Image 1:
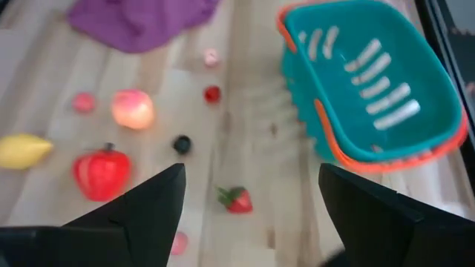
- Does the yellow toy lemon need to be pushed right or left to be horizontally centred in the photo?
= right
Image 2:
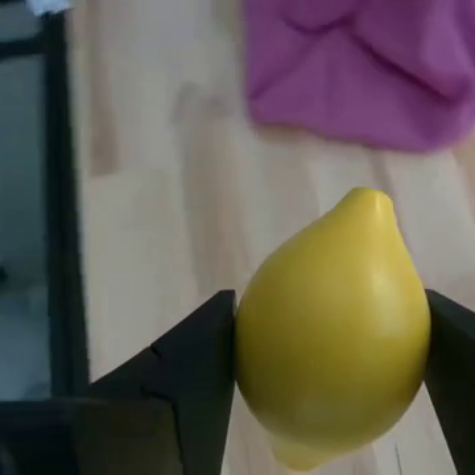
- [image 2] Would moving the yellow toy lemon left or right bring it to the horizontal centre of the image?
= left
